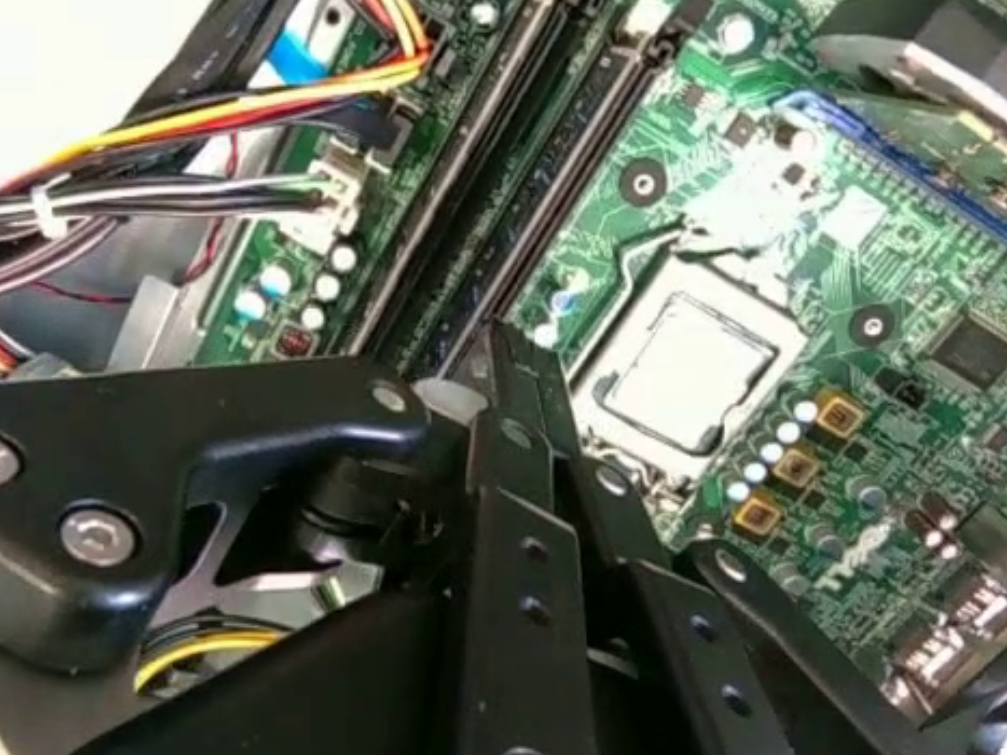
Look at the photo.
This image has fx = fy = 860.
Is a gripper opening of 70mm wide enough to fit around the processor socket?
yes
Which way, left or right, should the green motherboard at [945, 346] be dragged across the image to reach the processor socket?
left
